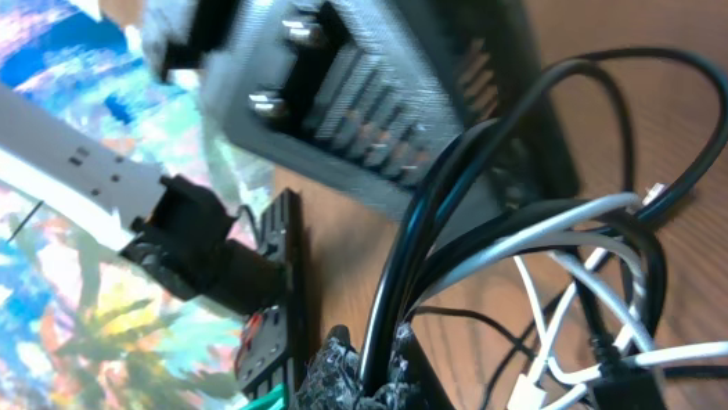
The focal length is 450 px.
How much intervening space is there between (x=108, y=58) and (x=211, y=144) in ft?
0.792

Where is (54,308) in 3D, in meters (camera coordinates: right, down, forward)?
(-0.776, 0.259, 1.109)

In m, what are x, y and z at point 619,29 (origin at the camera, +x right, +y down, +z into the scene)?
(0.183, -0.126, 0.322)

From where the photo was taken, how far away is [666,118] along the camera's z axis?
251mm

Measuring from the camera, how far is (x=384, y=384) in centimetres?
7.6

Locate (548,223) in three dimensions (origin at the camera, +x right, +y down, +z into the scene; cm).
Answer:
(4.0, 0.4, 9.7)

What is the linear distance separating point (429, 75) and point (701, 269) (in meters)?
0.180

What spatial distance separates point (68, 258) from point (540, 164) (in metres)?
1.209

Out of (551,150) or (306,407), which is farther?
(551,150)

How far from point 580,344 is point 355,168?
171 millimetres

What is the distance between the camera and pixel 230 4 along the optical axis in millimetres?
101

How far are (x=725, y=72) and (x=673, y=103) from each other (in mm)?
26

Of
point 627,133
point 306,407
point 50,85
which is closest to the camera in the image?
point 306,407

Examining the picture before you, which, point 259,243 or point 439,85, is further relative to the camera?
point 259,243

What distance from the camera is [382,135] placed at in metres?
0.099

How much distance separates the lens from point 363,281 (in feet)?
1.269

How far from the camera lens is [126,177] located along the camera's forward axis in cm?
36.7

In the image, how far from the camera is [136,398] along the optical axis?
4.321 ft

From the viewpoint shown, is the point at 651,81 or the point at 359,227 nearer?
the point at 651,81

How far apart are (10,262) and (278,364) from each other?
3.280 ft

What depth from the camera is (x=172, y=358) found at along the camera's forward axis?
4.083 ft

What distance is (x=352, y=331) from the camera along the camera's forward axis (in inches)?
14.14

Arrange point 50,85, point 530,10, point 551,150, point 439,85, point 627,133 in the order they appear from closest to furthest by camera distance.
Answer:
point 439,85 → point 551,150 → point 627,133 → point 530,10 → point 50,85
